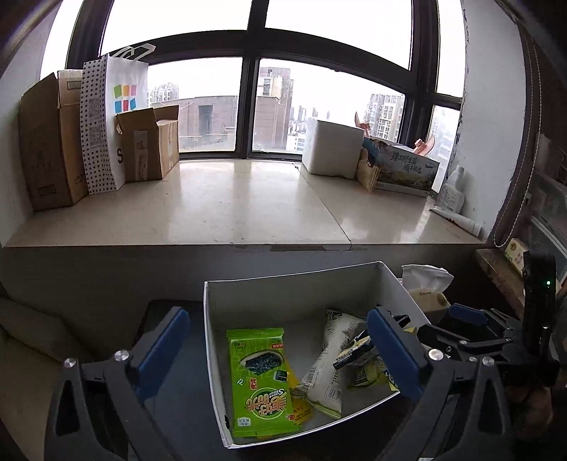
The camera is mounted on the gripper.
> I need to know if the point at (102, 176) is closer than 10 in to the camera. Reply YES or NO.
NO
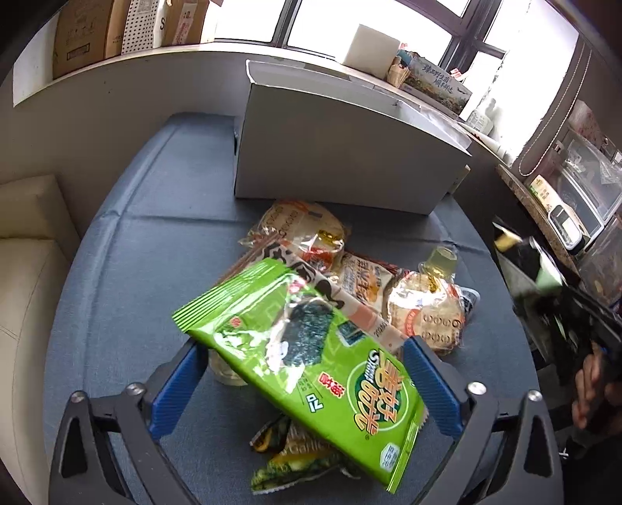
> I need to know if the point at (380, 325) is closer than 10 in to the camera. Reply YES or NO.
YES
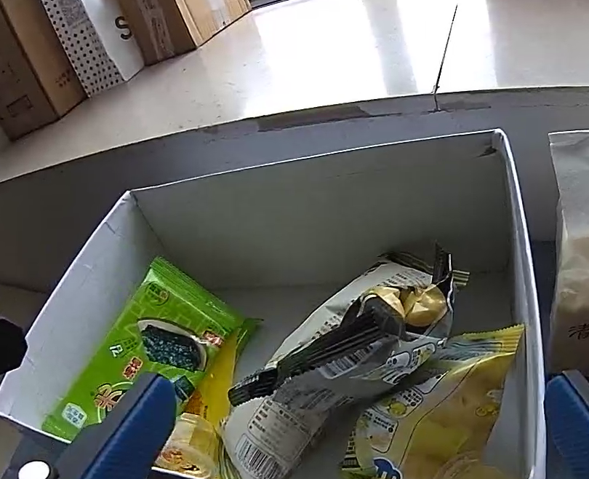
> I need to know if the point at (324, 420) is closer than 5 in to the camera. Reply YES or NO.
NO
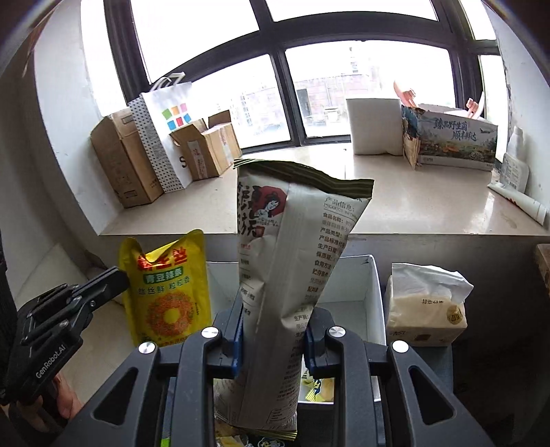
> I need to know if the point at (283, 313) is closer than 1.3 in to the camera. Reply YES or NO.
NO
